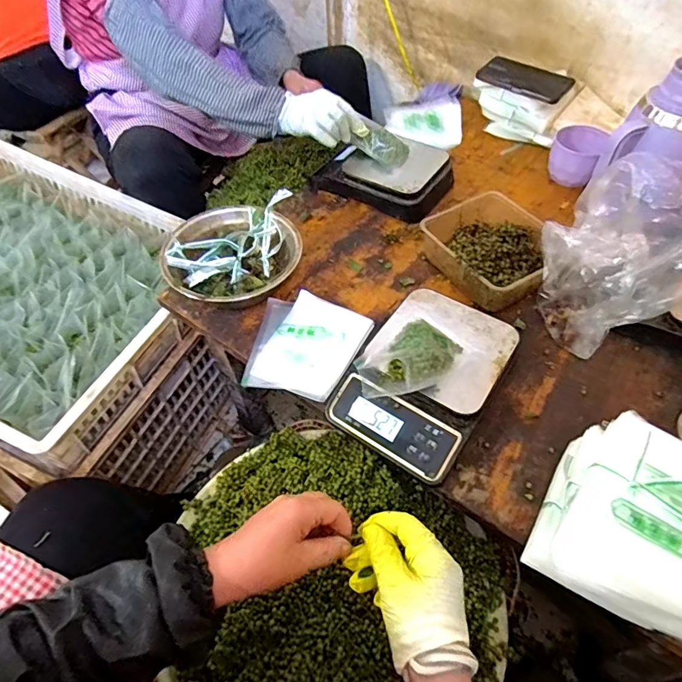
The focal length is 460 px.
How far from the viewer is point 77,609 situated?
12.44 inches

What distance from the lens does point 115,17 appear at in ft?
2.46

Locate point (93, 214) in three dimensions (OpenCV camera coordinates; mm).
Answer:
(-464, -238, 863)

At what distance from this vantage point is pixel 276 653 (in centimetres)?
45.6

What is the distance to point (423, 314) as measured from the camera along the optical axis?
0.57m

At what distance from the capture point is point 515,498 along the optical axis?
47.6 cm

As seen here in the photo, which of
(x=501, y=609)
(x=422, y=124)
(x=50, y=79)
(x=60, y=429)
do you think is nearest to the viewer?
(x=501, y=609)

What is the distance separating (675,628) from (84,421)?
694mm

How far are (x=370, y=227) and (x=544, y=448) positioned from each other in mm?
426

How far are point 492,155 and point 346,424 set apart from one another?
0.62 meters

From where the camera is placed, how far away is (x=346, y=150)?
84.3cm

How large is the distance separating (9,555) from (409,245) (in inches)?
24.16

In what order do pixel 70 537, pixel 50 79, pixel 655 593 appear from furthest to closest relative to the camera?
pixel 50 79, pixel 70 537, pixel 655 593

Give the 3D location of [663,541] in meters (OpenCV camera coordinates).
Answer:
(0.261, 0.162, 0.372)

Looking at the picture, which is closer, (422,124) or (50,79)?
(422,124)

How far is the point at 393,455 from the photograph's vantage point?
50.5cm

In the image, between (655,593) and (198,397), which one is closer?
(655,593)

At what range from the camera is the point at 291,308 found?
641 millimetres

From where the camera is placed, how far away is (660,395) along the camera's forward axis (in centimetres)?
54.2

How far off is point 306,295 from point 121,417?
357 millimetres

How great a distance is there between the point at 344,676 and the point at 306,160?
2.984 feet

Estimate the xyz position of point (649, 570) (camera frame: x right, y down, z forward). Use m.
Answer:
(0.243, 0.181, 0.362)
